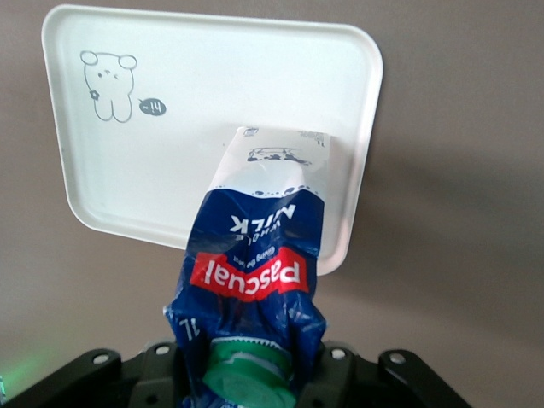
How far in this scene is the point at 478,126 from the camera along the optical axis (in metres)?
0.258

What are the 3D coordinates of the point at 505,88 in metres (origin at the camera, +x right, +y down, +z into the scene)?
(0.176, -0.087, 0.245)

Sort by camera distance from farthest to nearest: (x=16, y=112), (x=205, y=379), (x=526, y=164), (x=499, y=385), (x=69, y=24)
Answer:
1. (x=16, y=112)
2. (x=499, y=385)
3. (x=69, y=24)
4. (x=526, y=164)
5. (x=205, y=379)

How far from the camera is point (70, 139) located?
35.3cm

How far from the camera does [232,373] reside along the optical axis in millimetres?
109

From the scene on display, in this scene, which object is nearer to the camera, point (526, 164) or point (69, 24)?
point (526, 164)

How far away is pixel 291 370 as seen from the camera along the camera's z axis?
117 mm

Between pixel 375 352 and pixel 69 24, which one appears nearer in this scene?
pixel 69 24

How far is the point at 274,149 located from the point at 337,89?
0.103 meters

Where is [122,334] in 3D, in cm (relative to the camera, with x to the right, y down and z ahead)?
(-20.2, 17.6, 44.4)

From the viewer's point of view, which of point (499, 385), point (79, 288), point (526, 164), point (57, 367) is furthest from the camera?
point (57, 367)

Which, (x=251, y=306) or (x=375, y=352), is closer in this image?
(x=251, y=306)

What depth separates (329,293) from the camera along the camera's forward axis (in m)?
0.343

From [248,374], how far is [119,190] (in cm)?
30.9

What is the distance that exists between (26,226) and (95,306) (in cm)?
13.4

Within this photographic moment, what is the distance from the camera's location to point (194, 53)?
29.2 cm

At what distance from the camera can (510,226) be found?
27.7 cm

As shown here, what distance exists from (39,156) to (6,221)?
119 mm

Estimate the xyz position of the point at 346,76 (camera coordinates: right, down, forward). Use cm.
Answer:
(6.0, -10.4, 26.8)

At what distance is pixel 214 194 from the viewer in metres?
0.170

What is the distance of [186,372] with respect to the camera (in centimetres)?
11.8

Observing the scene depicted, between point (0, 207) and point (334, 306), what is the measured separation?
42.9cm

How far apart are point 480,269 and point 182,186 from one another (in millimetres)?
296
